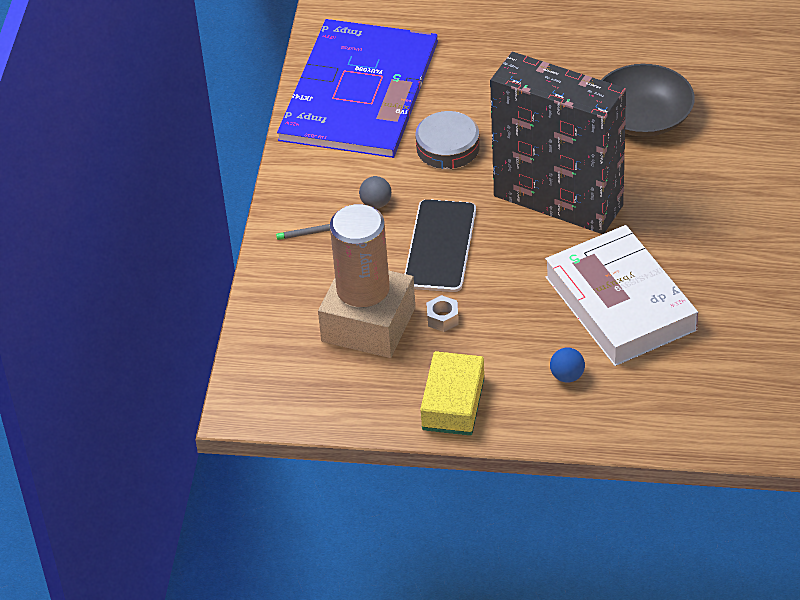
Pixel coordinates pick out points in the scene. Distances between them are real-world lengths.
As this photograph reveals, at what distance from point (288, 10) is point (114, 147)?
1.501m

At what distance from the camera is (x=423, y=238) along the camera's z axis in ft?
10.126

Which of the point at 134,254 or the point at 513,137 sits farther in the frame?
the point at 134,254

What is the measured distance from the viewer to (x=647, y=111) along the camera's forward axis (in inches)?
127.28

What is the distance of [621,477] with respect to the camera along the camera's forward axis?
284.3cm

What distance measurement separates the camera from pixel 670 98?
324.1 centimetres

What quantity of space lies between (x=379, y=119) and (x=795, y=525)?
1.067 m

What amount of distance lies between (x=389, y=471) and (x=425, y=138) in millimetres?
906

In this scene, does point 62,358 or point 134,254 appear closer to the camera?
point 62,358

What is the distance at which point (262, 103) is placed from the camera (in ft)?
14.943

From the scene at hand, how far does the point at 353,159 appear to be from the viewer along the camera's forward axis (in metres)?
3.205

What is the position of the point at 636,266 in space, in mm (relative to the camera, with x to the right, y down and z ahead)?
(297, -42, 2996)

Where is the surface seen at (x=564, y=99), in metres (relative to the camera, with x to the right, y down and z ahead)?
(0.204, -0.249, 2.959)

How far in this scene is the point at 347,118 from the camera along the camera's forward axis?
3237 millimetres

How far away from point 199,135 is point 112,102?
1.902ft

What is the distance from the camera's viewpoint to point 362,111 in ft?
10.648

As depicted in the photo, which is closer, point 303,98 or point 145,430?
point 303,98
